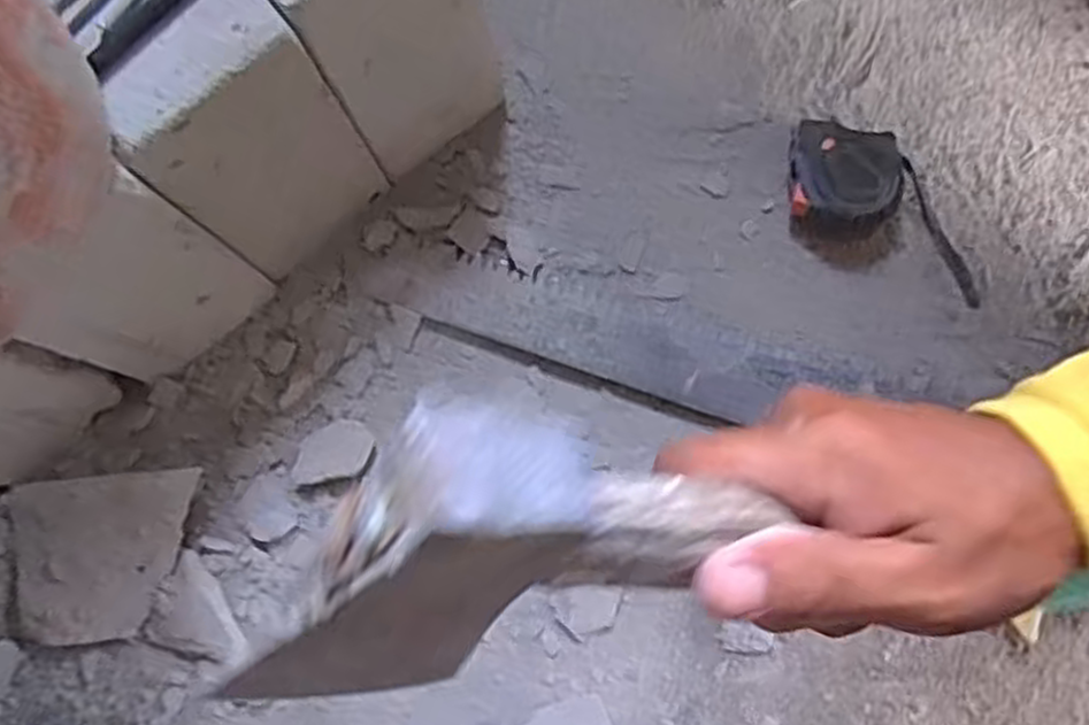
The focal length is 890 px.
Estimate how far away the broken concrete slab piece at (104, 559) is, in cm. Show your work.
Edges: (5, 500), (193, 499)
Real size ≈ 11.4 cm
Size in pixels = √((193 - 5)² + (500 - 499)²) = 188 px
Distance from the camera = focal length × real size / size in pixels = 890 × 11.4 / 188 = 54.0 cm
